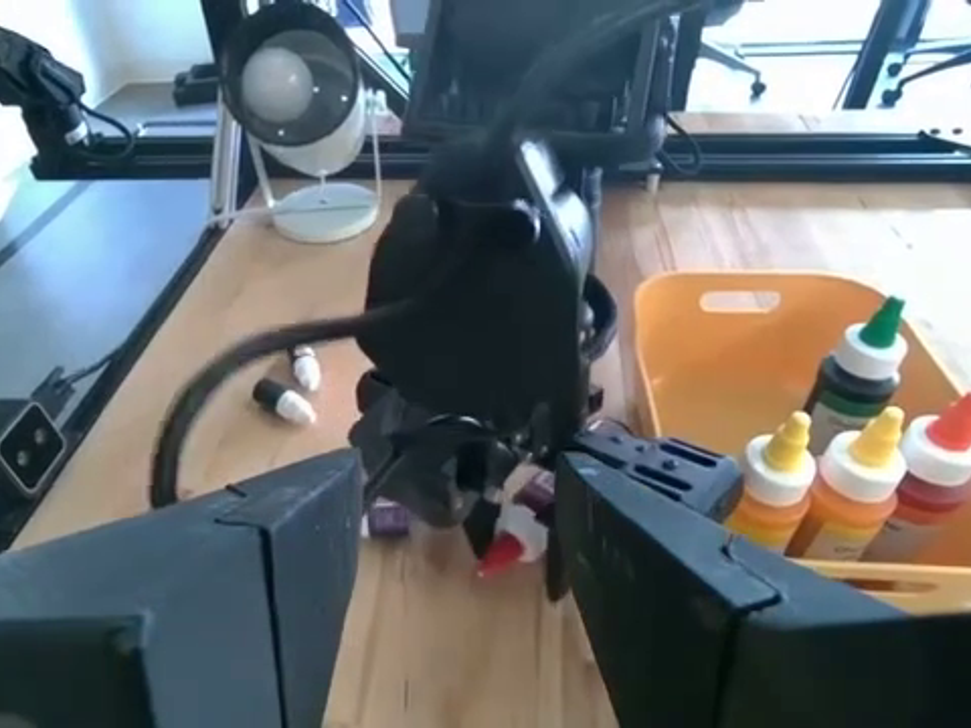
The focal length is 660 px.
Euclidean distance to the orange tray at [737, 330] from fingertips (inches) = 15.0
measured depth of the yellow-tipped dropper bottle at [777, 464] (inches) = 10.6
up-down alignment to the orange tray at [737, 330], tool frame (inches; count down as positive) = 2.9
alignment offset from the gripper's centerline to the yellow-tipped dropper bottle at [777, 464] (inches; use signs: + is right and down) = 5.6, 3.0
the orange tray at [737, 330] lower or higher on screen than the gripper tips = higher
